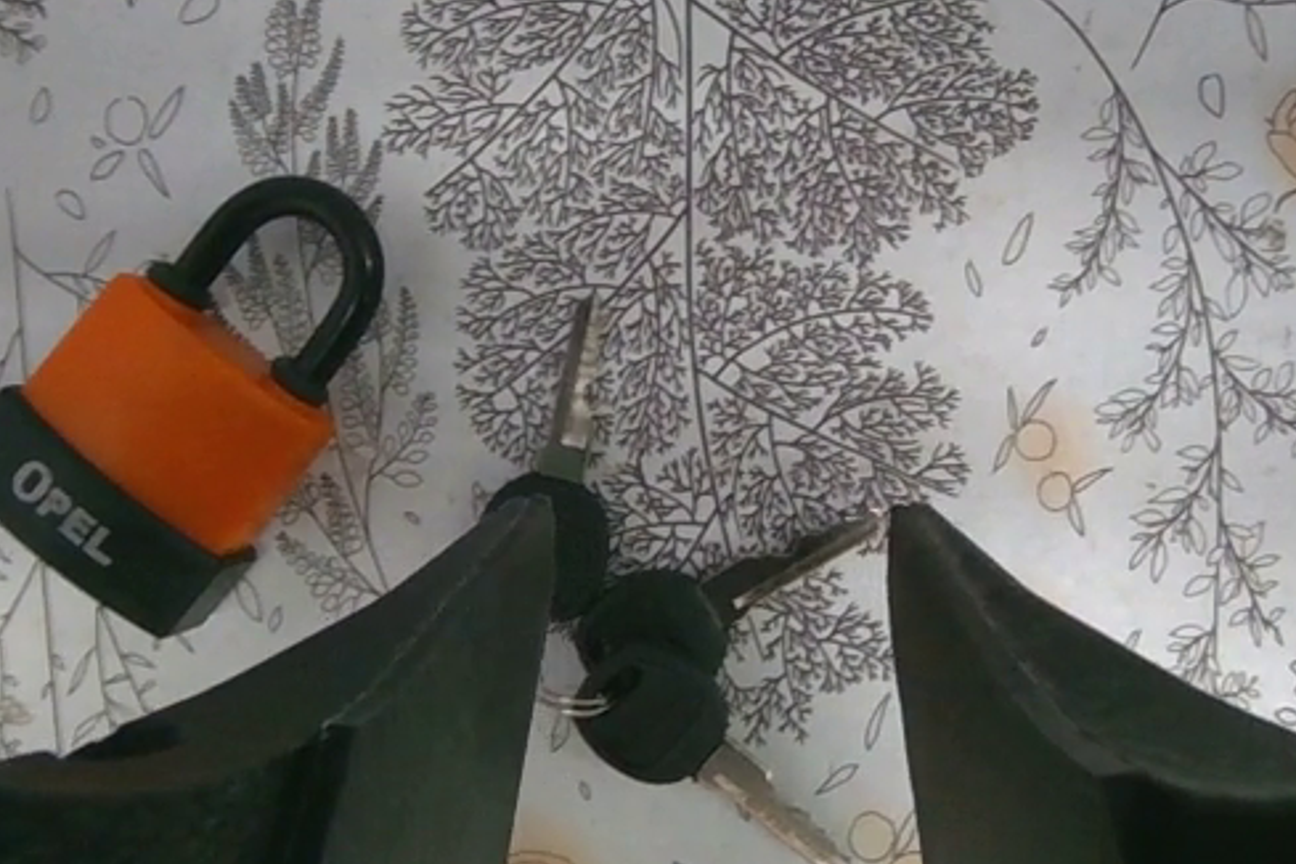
The estimated width of the padlock seen at (133,462) is 4.3cm.
In camera coordinates, the small key seen at (658,732) has a depth of 18.3cm.
The object referred to as the padlock seen at (133,462) is roughly 7.2cm long.
